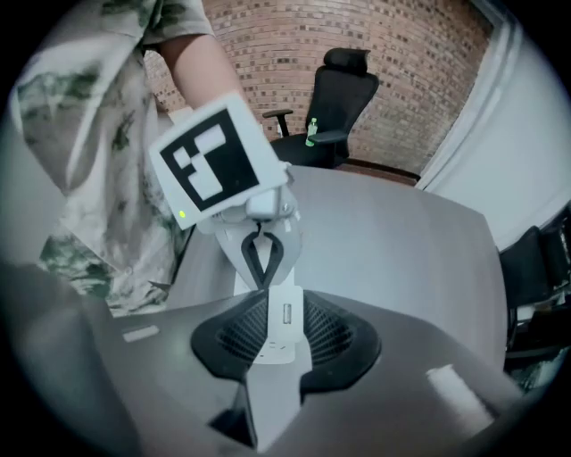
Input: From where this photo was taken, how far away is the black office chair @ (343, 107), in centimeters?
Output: 54.0 cm.
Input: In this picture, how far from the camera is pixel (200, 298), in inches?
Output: 7.9 in.
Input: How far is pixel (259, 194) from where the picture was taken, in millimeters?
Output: 96 mm.
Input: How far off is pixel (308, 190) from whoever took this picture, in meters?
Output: 0.278 m.
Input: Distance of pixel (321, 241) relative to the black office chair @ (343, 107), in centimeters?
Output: 75.7 cm.
